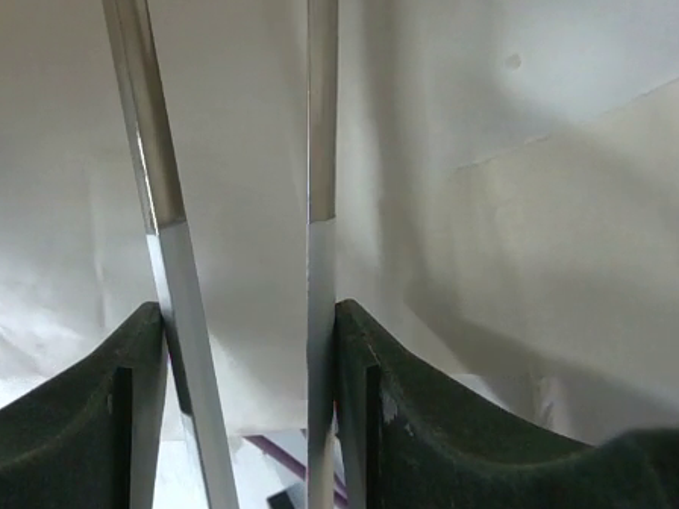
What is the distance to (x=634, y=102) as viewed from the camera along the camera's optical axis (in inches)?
4.92

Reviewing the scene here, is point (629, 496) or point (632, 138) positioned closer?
point (629, 496)

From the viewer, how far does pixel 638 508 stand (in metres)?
0.04

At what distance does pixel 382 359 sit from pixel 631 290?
0.07m

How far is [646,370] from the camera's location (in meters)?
0.15

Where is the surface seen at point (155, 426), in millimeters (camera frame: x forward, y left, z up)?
(117, 34, -31)

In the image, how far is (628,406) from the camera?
15.5 centimetres

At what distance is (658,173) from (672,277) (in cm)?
2.2

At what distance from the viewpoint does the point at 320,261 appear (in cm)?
14.4

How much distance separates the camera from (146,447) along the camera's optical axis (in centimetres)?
10.7

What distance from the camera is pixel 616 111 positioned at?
0.13 metres

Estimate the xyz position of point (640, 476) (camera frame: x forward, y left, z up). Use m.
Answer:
(0.037, -0.016, -0.012)

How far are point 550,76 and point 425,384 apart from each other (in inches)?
3.02

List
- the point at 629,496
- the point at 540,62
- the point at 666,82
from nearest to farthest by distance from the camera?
1. the point at 629,496
2. the point at 666,82
3. the point at 540,62

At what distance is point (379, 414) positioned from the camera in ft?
0.30

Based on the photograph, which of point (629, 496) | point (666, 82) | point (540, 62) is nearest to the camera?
point (629, 496)

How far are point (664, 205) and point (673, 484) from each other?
105mm

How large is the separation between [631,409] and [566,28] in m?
0.08

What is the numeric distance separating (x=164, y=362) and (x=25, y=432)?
0.186ft

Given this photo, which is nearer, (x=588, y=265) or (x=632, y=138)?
(x=632, y=138)

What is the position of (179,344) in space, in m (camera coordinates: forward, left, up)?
(0.128, 0.032, -0.018)

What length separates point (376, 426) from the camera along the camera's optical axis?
0.09 meters
